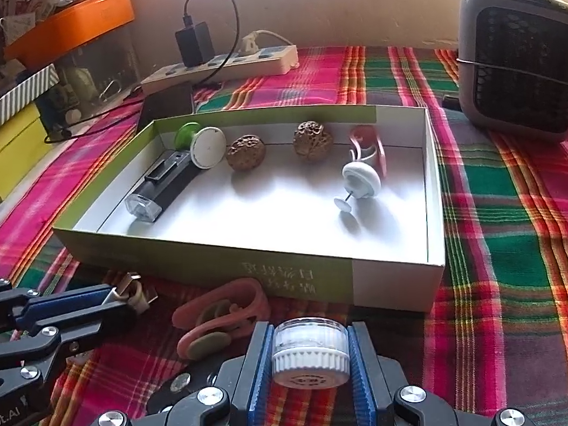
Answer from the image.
Of the two, the orange box seen at x=72, y=25 and the small white round jar seen at x=308, y=354, the farther is the orange box.
